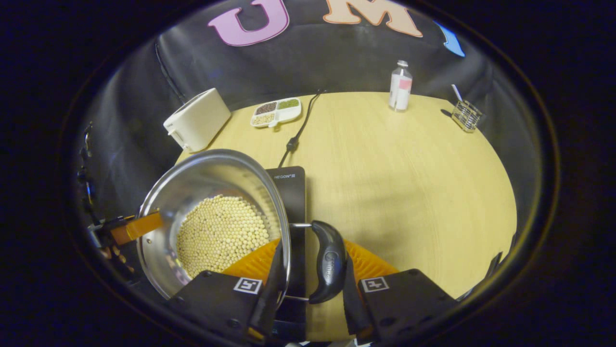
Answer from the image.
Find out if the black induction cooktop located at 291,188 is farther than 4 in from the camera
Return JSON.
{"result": true}

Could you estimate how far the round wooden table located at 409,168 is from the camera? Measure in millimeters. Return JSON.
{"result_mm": 262}

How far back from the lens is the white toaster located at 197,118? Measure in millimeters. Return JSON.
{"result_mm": 313}

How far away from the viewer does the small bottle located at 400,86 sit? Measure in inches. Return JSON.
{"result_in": 12.0}

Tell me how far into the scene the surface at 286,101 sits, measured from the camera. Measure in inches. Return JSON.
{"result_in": 18.5}

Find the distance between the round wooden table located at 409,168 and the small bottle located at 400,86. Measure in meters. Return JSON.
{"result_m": 0.280}

